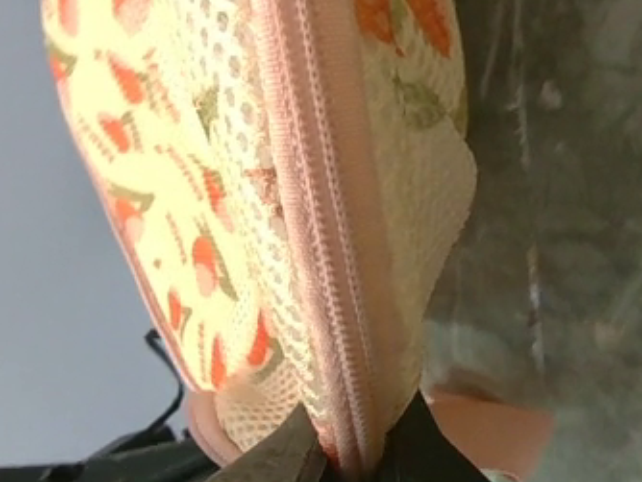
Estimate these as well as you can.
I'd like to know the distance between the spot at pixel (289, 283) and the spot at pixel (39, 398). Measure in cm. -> That's roughly 71.4 centimeters.
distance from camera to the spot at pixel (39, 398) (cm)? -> Somewhere near 75.0 centimeters.
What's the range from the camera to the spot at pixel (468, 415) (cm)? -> Roughly 23.2 centimeters from the viewpoint.
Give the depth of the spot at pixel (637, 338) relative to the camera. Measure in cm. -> Close to 15.7 centimeters.
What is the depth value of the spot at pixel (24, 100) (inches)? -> The camera is 25.2 inches from the spot at pixel (24, 100).
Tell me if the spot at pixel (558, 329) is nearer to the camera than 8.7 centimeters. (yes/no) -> no
